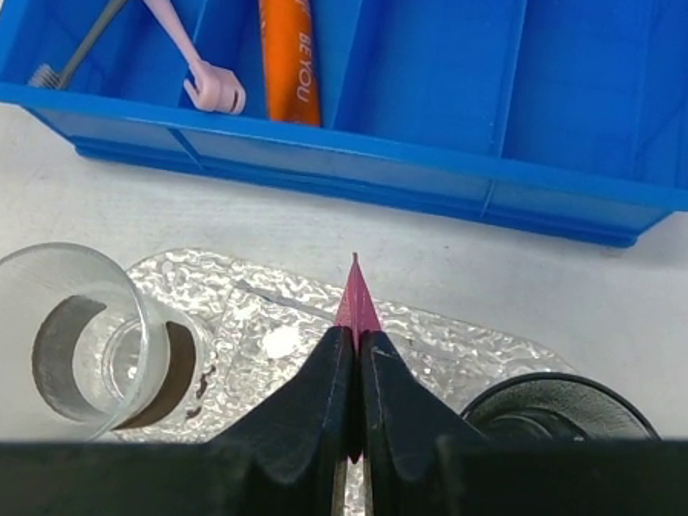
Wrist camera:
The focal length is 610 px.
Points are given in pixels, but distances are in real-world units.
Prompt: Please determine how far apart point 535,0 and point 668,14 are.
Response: 7.8 cm.

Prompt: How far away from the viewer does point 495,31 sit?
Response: 36.3 cm.

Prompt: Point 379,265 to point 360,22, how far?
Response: 13.4 cm.

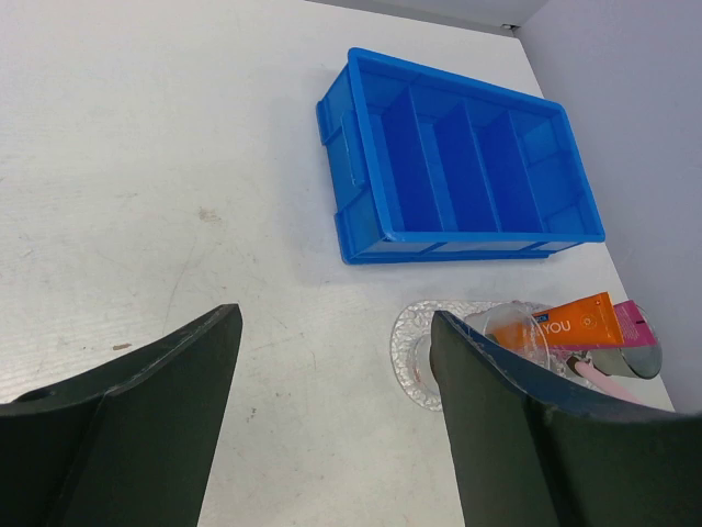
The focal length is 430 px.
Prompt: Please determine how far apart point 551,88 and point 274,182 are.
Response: 59.7 cm.

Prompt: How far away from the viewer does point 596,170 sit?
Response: 72.6 cm.

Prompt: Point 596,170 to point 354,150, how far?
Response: 53.3 cm.

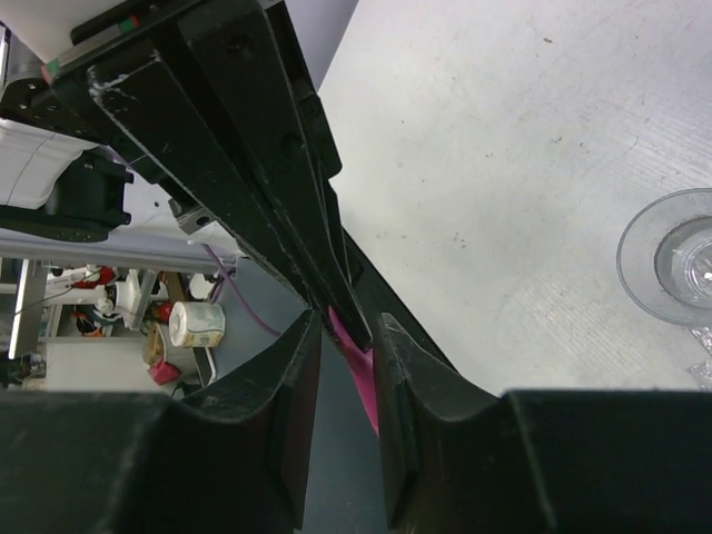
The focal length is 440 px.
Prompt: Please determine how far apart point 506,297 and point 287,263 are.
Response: 37.3 cm.

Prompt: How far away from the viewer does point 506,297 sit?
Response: 47.4 cm.

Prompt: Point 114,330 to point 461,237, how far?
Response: 277.0 cm.

